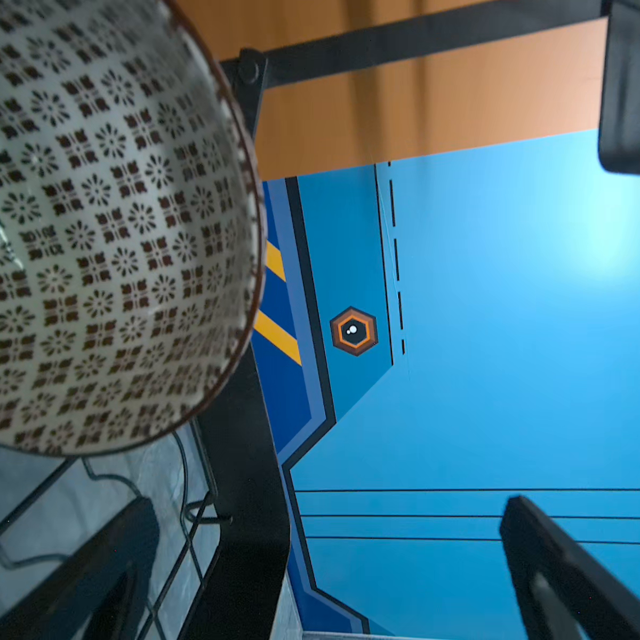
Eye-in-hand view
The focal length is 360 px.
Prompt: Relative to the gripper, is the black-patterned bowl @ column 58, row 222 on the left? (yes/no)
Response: Yes

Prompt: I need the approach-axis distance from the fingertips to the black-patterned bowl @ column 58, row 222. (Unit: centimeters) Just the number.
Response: 6.4

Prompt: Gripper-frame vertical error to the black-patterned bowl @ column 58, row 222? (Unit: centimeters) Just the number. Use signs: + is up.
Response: 5.8

